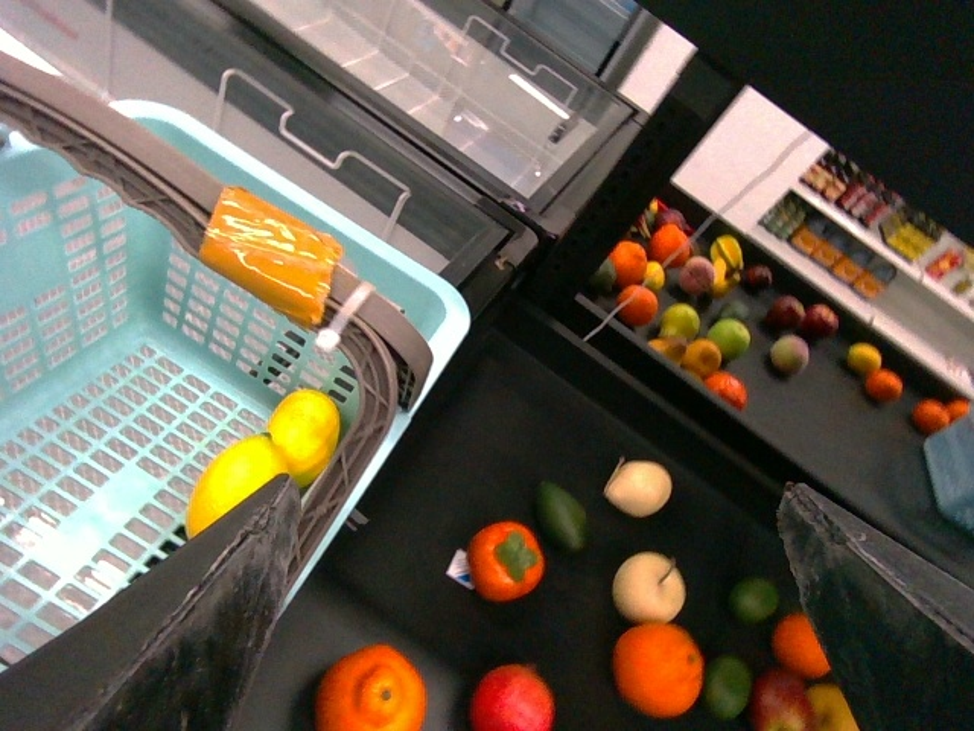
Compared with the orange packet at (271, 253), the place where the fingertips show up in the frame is lower.
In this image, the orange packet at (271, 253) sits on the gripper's left.
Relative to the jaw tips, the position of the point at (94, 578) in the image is lower.
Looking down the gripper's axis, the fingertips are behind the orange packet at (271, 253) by 125 mm.
